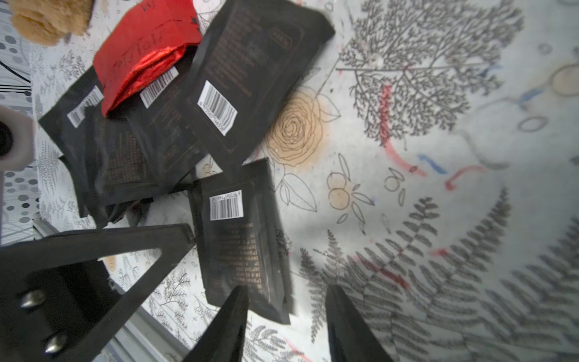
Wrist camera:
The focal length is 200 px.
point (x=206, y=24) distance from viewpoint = 0.14 m
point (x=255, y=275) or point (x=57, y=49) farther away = Point (x=57, y=49)
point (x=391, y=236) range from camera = 0.09 m
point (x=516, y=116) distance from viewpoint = 0.07 m
